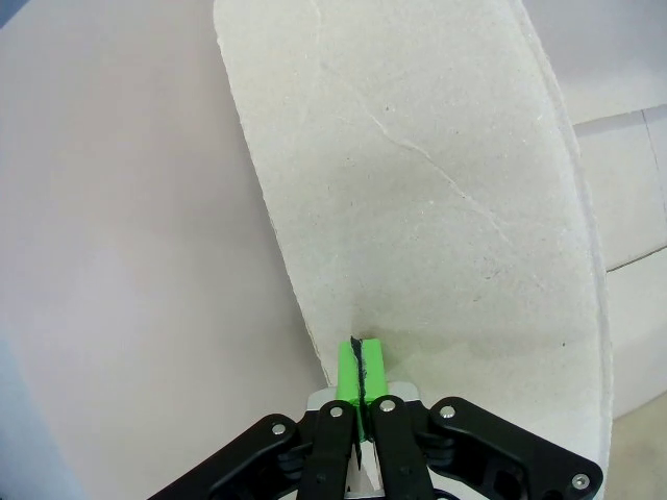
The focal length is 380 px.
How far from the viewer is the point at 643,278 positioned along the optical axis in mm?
196

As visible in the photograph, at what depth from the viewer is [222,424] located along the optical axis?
258 mm

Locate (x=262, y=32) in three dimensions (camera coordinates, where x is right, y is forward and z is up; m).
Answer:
(-0.028, 0.131, 0.088)

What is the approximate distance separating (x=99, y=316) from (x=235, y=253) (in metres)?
0.137

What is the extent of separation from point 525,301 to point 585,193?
45 mm

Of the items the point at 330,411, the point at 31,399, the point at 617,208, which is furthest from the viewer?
the point at 31,399

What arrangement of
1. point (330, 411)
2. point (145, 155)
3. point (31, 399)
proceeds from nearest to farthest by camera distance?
point (330, 411)
point (145, 155)
point (31, 399)

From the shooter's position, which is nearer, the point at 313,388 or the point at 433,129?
the point at 433,129

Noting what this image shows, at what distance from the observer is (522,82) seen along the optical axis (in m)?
0.106

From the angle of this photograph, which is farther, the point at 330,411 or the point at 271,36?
the point at 271,36

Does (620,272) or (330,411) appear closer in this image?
(330,411)

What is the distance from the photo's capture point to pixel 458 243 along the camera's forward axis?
0.421 ft

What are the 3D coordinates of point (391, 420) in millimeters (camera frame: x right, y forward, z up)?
(16, 93, -45)

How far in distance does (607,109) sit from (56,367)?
1.621 ft

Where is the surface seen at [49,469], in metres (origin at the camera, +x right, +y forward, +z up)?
(-0.361, 0.325, -0.276)

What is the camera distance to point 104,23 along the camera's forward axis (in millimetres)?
220

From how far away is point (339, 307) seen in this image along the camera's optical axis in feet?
0.491

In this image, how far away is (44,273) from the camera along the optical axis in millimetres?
265

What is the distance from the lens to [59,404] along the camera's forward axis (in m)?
0.292

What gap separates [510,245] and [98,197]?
0.269m

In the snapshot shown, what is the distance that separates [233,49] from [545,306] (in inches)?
6.21

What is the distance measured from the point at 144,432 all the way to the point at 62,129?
265 millimetres

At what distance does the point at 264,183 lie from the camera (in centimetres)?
14.7
